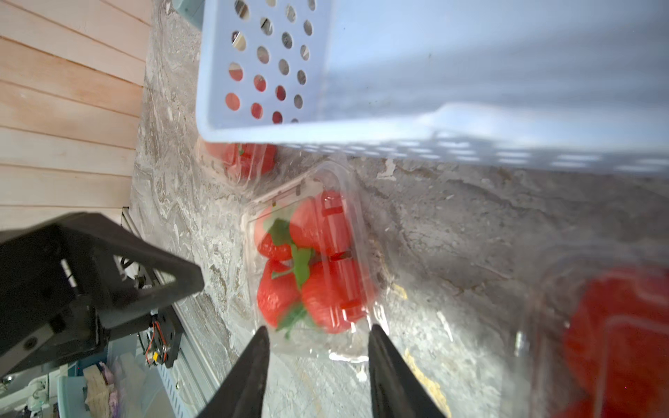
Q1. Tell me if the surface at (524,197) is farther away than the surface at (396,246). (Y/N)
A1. N

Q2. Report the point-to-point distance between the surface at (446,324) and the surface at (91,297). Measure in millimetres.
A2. 202

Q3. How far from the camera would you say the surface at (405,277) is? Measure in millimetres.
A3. 135

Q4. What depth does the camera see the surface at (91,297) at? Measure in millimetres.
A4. 139

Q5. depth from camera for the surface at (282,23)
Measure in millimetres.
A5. 144

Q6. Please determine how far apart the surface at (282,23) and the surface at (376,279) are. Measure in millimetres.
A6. 159

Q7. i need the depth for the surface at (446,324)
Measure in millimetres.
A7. 121

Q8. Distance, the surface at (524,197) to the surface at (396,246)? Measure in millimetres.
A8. 63

